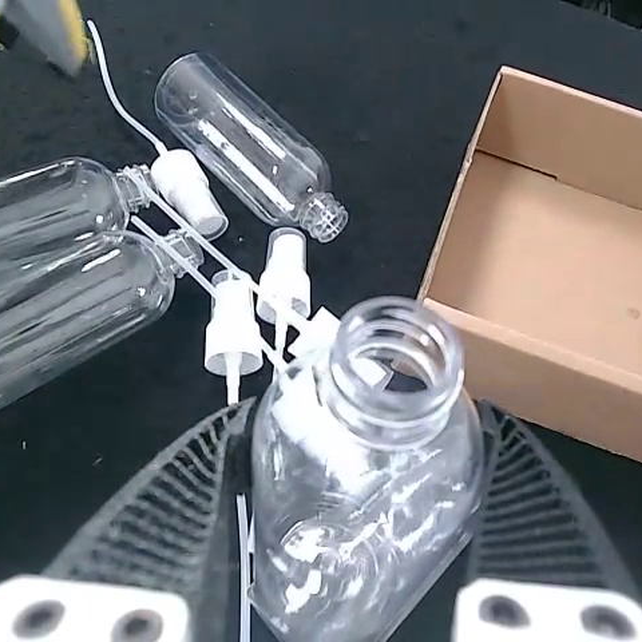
If the cardboard box at (603, 268) stays put, which way does the bottle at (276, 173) go to reach it, right or left?
a) right
b) left
a
Is the bottle wider than 50 millimetres across?
a) Yes
b) No
b
